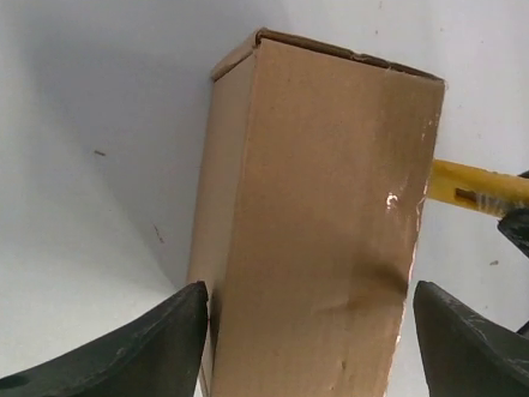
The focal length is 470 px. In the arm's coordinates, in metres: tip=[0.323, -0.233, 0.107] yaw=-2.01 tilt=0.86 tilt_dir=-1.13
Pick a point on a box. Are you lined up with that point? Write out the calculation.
Box: pixel (319, 143)
Where the gripper would land if lowered vertically: (309, 281)
Gap right in the picture: about 0.001 m
Gap up in the picture: about 0.043 m
Picture right, in the arm's axes = (cos(yaw), sin(yaw)) = (cos(-2.01), sin(-2.01)) = (-0.425, -0.905)
Picture up, in the arm's axes = (-sin(yaw), cos(yaw)) = (0.905, -0.425)
Move = gap right * picture right + gap up * picture up = 0.001 * (-0.425, -0.905) + 0.043 * (0.905, -0.425) = (0.038, -0.019) m
New position = tip + move = (0.323, -0.233) + (0.038, -0.019) = (0.361, -0.252) m
Length of the move = sqrt(0.038^2 + (-0.019)^2) = 0.042 m
Lined up (within 0.02 m)? 0.042 >= 0.02, so no
